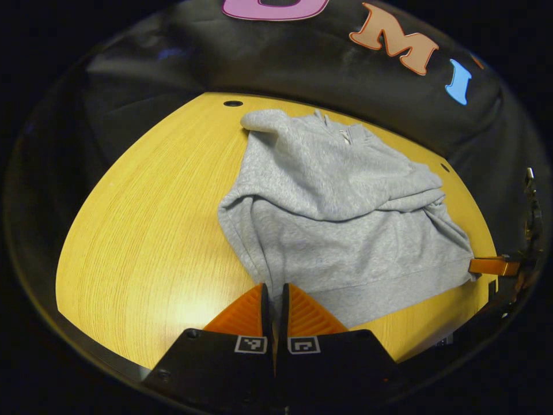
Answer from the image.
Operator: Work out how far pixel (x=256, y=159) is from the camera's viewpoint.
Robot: It's 24.9 cm away.
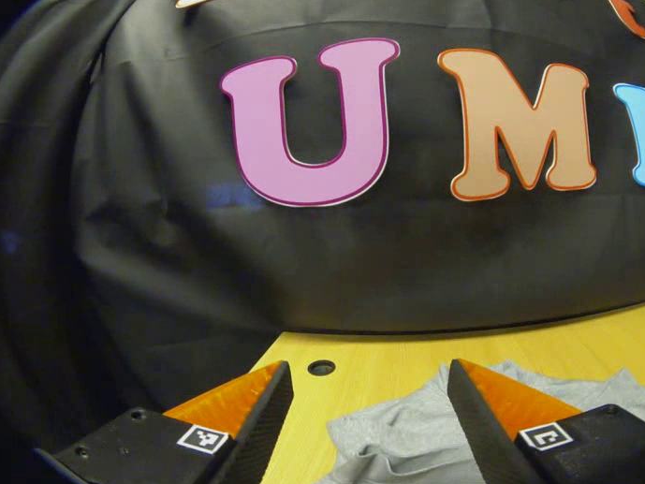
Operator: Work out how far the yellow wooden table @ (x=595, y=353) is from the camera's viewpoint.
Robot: It's 33.5 cm away.
